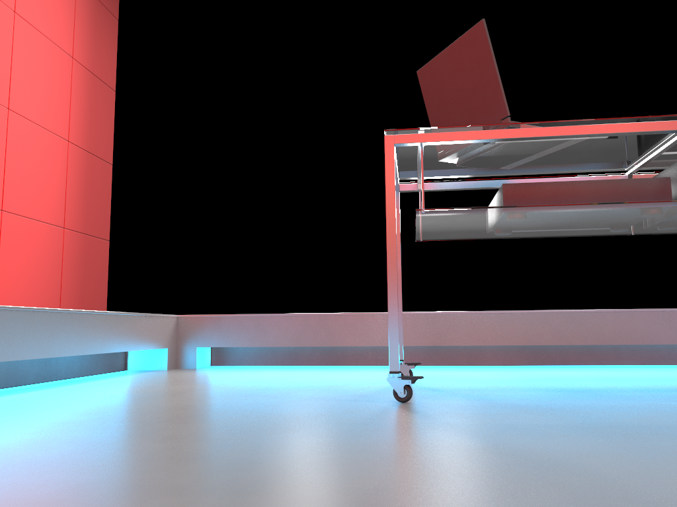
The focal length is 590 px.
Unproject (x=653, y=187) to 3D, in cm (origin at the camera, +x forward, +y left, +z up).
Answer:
(156, -84, 18)

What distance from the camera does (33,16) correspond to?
304 centimetres

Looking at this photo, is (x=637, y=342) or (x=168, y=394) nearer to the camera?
(x=168, y=394)

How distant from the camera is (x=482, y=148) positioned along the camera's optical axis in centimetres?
167

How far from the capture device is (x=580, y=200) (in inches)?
62.1

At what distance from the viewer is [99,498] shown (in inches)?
25.0

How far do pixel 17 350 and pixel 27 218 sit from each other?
151 centimetres

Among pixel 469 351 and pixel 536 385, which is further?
pixel 469 351

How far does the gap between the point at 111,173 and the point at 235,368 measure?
179 centimetres

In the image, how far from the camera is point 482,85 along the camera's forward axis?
1.57 meters

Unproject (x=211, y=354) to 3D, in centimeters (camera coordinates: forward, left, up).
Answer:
(295, 64, -51)

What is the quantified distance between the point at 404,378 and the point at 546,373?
109 centimetres

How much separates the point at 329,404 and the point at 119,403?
528 millimetres

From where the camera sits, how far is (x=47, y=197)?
312 cm

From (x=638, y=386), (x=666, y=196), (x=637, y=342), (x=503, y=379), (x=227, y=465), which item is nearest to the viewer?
(x=227, y=465)

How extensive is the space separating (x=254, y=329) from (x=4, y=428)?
5.40ft

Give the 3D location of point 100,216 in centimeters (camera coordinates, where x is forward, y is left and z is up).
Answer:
(365, 148, 23)

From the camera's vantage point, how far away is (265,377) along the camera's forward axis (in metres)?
2.23

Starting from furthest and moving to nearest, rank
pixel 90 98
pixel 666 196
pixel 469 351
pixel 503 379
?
1. pixel 90 98
2. pixel 469 351
3. pixel 503 379
4. pixel 666 196

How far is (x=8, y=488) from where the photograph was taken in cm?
68

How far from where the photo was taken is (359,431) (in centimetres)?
104

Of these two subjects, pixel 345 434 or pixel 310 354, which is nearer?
pixel 345 434

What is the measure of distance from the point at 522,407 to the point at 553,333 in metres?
1.35
